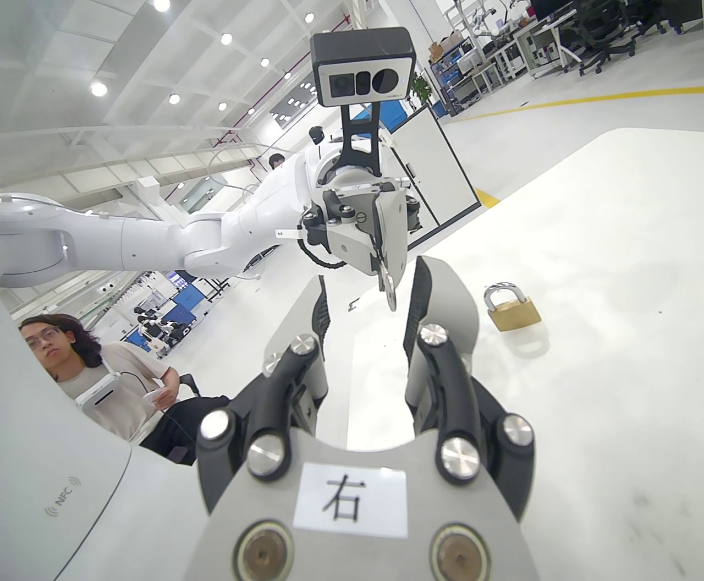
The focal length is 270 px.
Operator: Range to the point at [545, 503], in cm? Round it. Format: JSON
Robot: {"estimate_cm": 16}
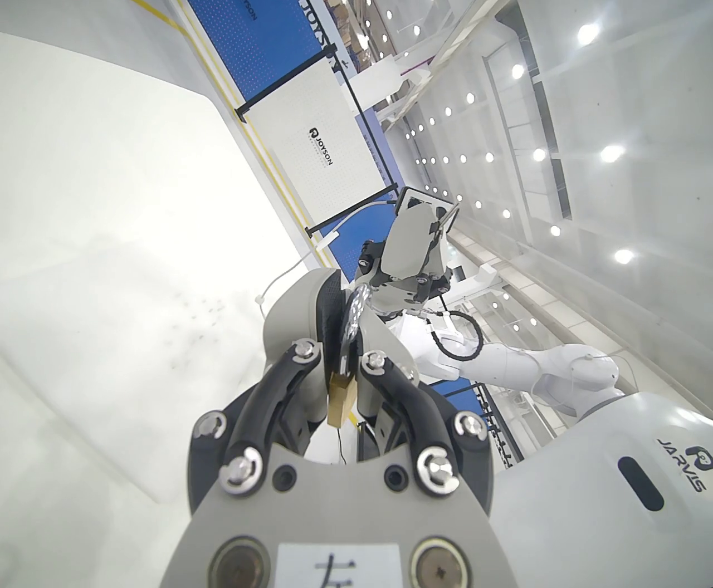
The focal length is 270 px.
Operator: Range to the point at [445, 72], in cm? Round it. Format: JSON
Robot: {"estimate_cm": 894}
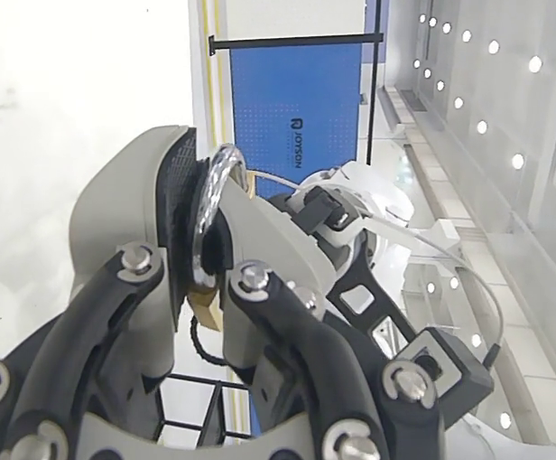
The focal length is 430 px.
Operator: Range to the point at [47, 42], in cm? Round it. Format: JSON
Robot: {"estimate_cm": 27}
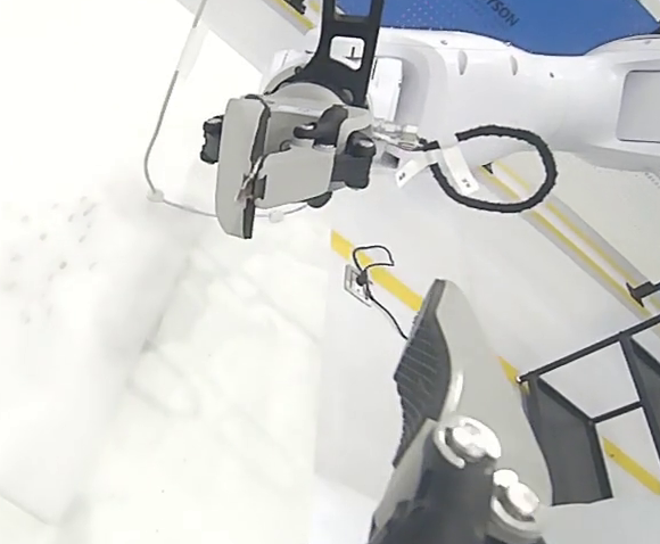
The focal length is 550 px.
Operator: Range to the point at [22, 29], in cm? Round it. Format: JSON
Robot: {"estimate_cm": 42}
